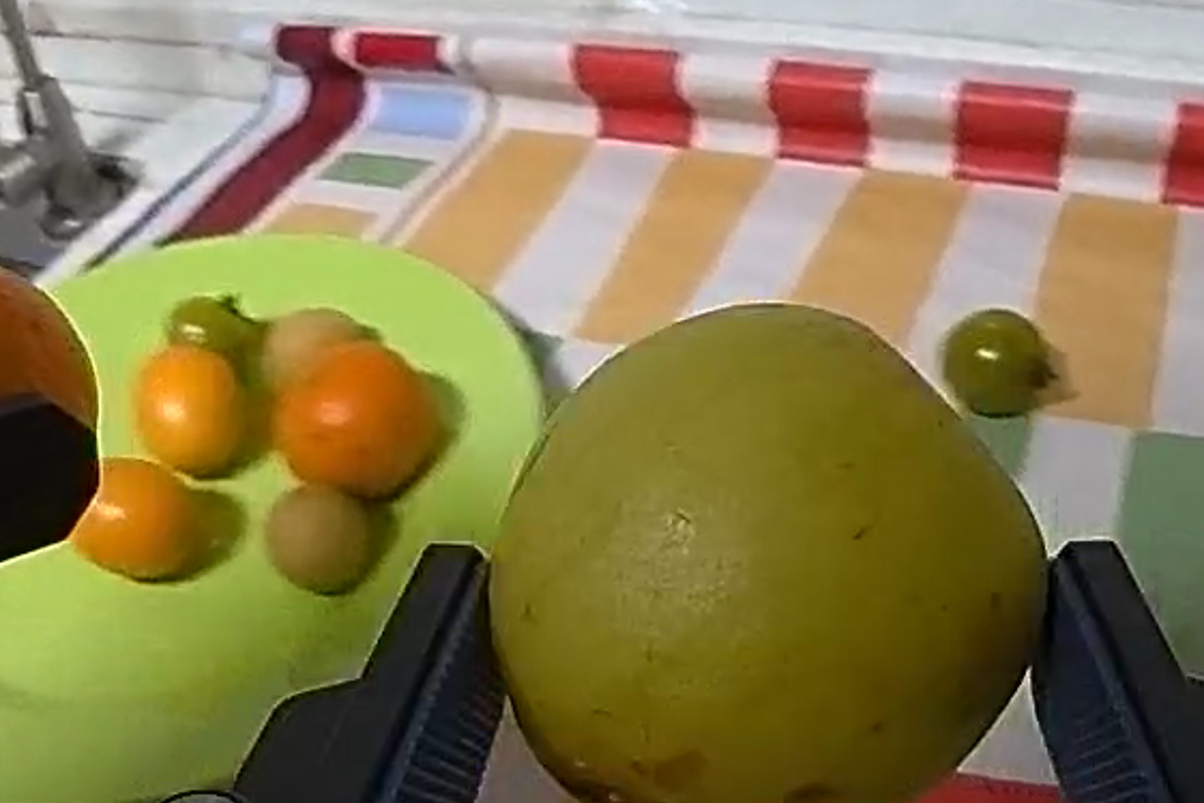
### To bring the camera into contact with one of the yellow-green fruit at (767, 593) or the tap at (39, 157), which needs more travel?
the tap

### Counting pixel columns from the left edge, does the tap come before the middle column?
yes

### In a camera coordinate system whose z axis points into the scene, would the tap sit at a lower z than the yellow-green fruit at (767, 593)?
no

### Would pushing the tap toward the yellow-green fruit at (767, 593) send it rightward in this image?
yes

